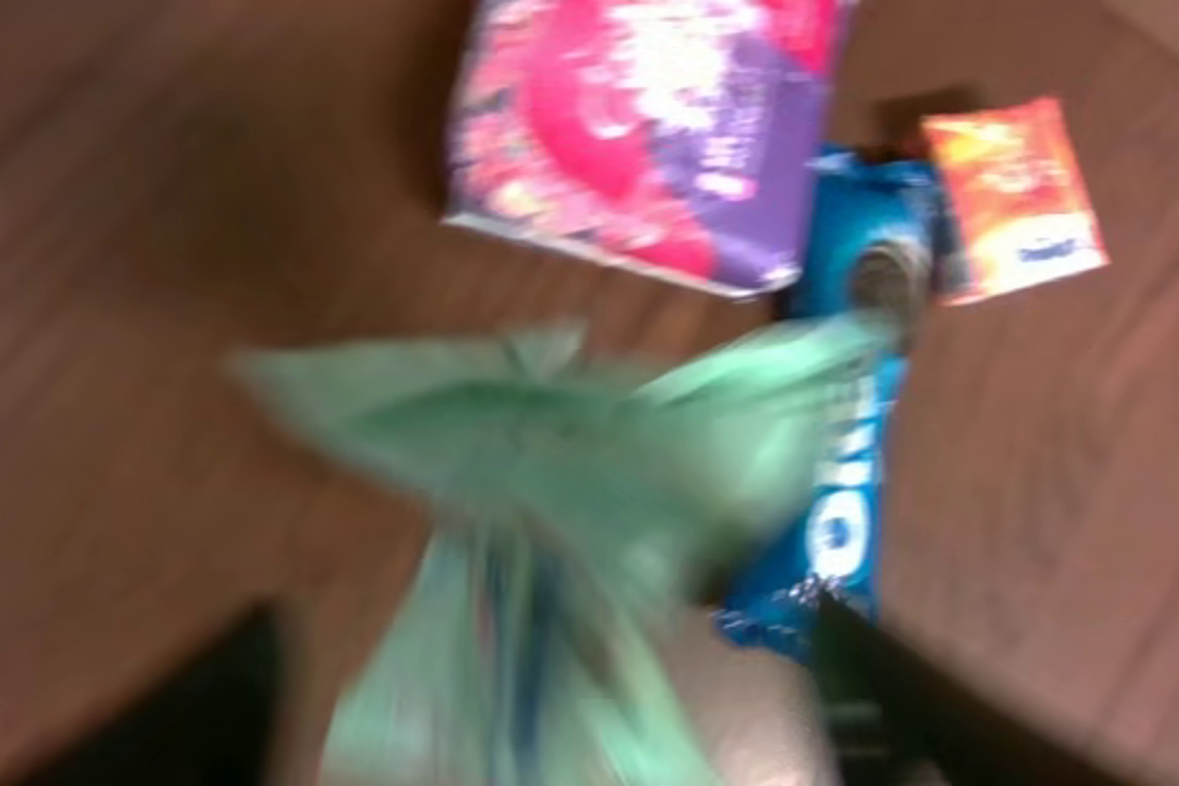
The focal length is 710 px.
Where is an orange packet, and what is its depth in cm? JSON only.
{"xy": [1001, 149], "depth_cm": 28.0}
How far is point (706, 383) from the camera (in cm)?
28.0
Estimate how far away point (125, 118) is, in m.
0.269
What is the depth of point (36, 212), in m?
0.261
